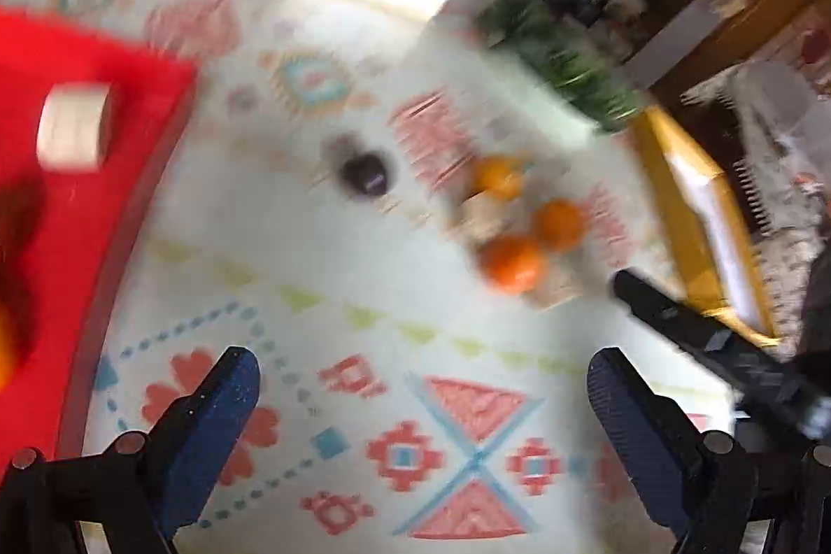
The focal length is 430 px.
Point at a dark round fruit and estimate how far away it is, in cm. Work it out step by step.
Position in the image: (365, 173)
Edge pixels: (341, 174), (388, 174)
Size in the image = 388 - 341 = 47 px
Real size ≈ 2.5 cm
Depth = focal length · real size / size in the image = 430 · 2.5 / 47 = 22.9 cm
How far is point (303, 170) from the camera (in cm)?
22.0
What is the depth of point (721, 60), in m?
2.12
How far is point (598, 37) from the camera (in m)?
3.06
